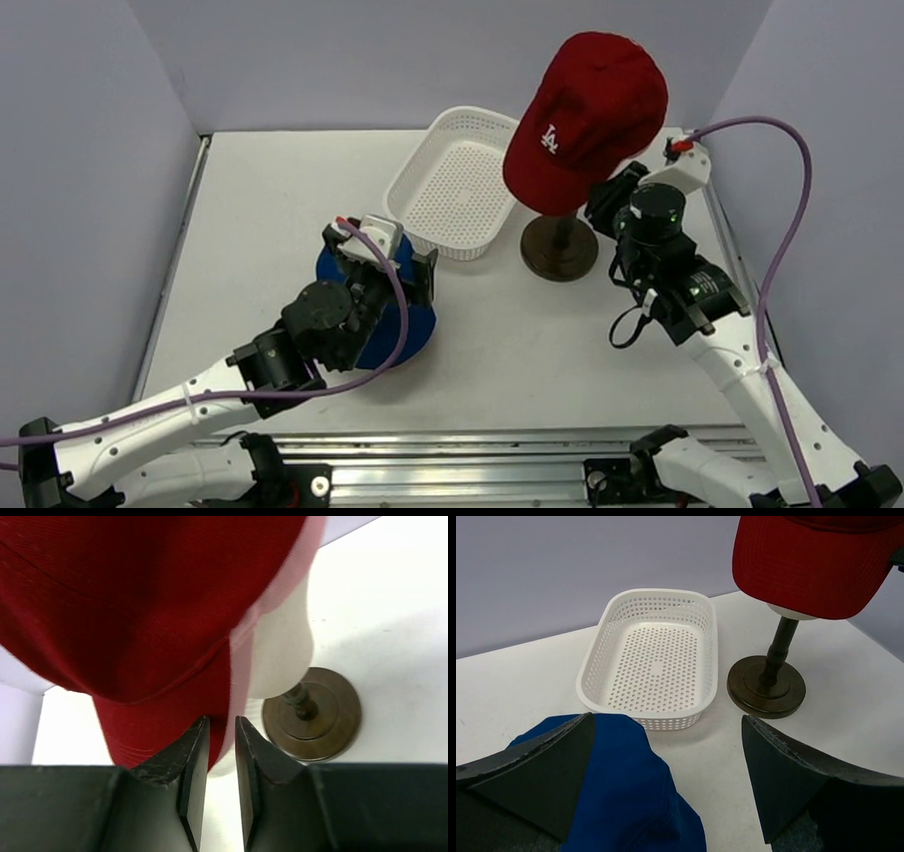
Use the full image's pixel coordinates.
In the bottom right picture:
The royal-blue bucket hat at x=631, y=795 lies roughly 0.092 m from the fingertips.
